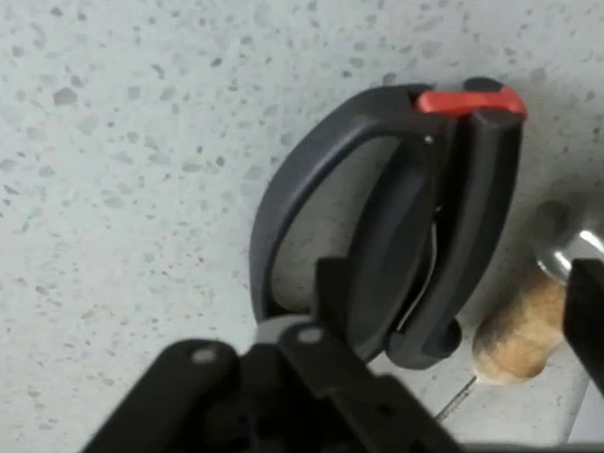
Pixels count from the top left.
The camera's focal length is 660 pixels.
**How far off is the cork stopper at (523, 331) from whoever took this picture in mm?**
208

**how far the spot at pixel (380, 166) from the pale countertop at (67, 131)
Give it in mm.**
83

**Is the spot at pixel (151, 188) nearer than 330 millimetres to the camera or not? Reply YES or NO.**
YES

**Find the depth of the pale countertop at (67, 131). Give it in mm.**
168

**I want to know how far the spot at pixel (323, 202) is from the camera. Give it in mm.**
193

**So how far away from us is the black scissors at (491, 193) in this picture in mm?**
168

